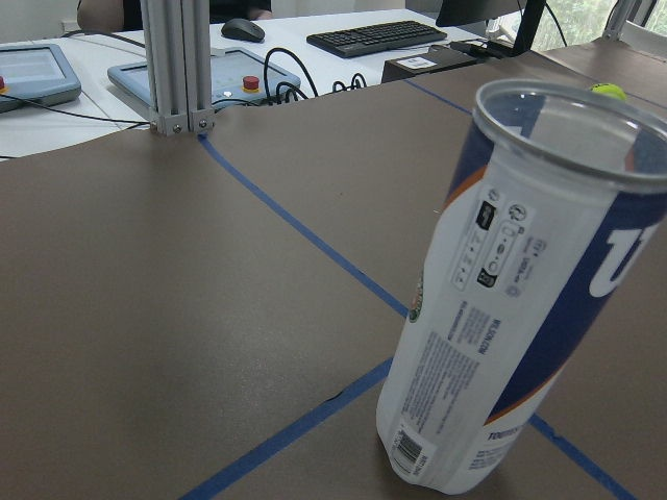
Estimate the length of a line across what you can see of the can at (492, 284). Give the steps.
Actual size: about 6.7 cm
Endpoints: (424, 262), (594, 317)
Size in the image = sqrt((594 - 424)^2 + (317 - 262)^2) = 179 px
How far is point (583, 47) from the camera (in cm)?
114.2
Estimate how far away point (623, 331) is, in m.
0.399
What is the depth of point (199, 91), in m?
0.545
